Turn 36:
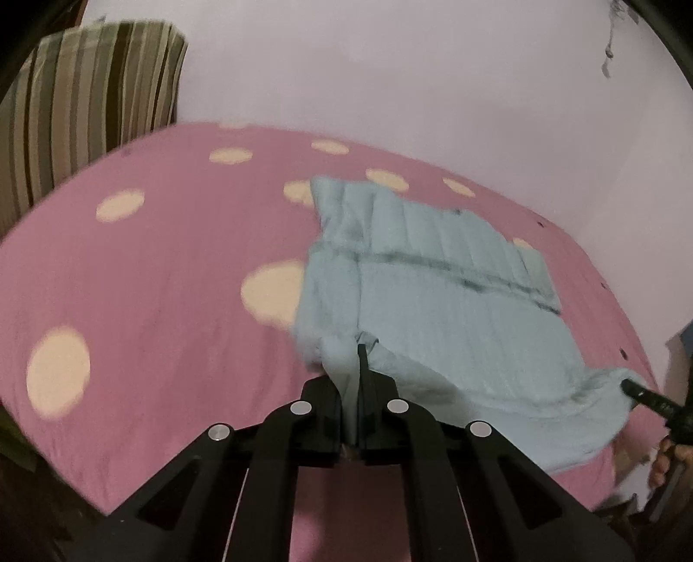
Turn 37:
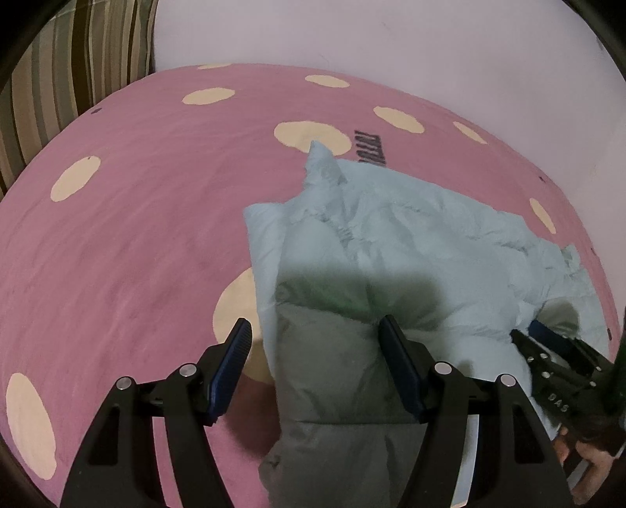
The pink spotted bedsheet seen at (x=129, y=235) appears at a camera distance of 172 millimetres.
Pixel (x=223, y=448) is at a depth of 103 millimetres.
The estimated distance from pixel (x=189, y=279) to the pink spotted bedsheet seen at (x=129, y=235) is 87 millimetres.
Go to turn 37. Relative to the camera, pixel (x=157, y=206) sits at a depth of 194 millimetres.
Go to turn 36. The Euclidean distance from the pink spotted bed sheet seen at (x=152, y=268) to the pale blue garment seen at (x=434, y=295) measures 354 millimetres.
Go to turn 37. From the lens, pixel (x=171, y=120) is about 294 millimetres away.
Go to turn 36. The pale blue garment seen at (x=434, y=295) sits 323 millimetres from the camera.
